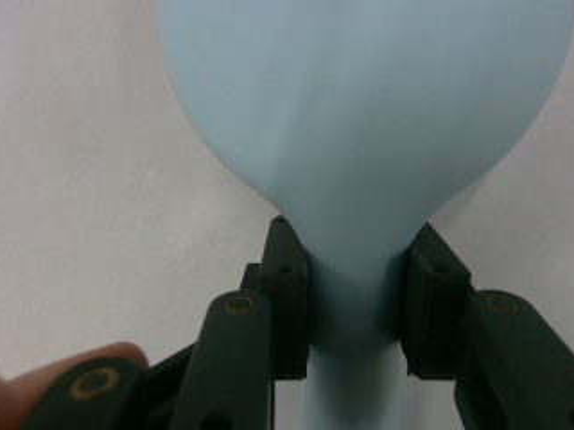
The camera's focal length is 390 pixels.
far object point x=243, y=128 vs point x=67, y=318:
point x=67, y=318
point x=338, y=20 camera range:
6.0 centimeters
the light blue hairbrush @ x=365, y=115 depth (from camera):
6.2 centimeters
point x=13, y=212 depth estimate:
13.3 centimeters
closest between point x=495, y=228 and point x=517, y=119:
point x=517, y=119
point x=83, y=56 distance to camera:
11.6 centimeters
